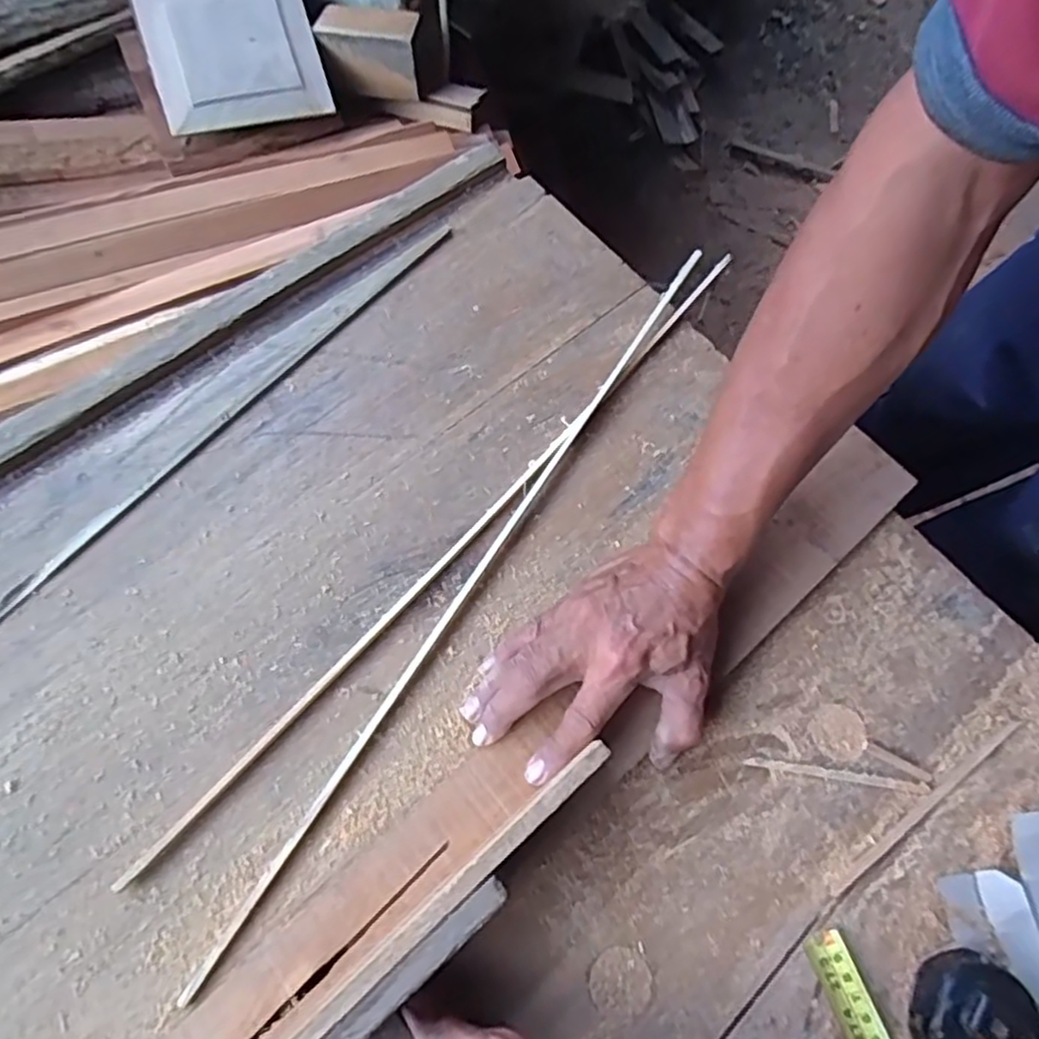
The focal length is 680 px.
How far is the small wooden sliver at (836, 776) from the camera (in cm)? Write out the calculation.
Opposite edges: (745, 760), (930, 790)
Real size: about 11.5 cm
Size in pixels = sqrt((930 - 745)^2 + (790 - 760)^2) = 187 px
Depth = focal length * real size / size in pixels = 680 * 11.5 / 187 = 41.8 cm
